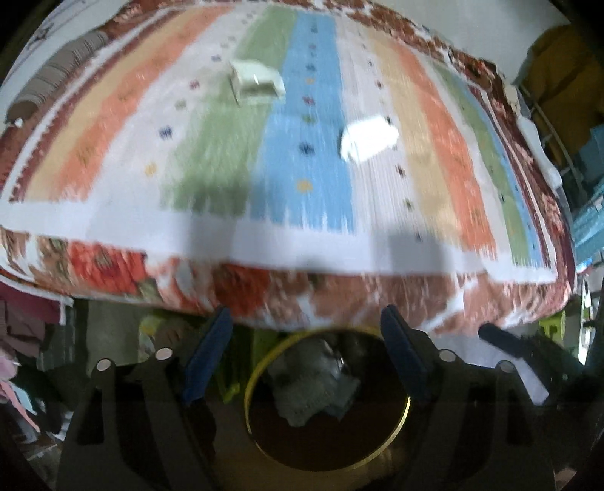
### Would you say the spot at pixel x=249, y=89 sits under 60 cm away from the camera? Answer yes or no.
Yes.

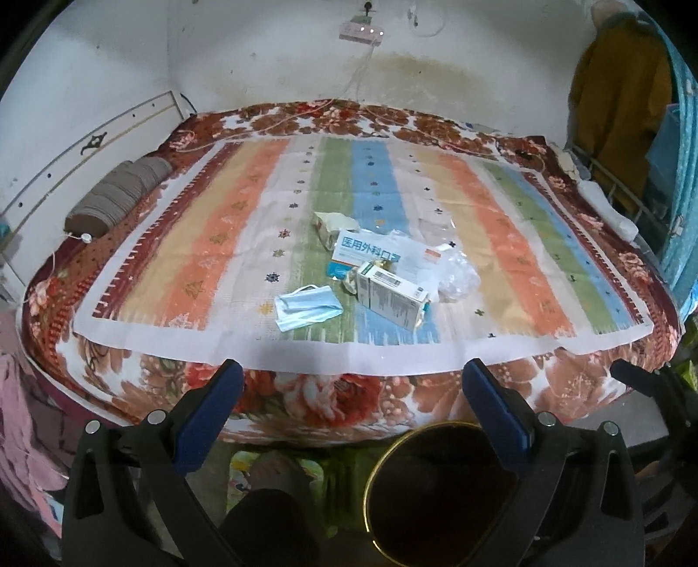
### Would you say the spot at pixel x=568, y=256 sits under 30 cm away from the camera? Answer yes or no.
No.

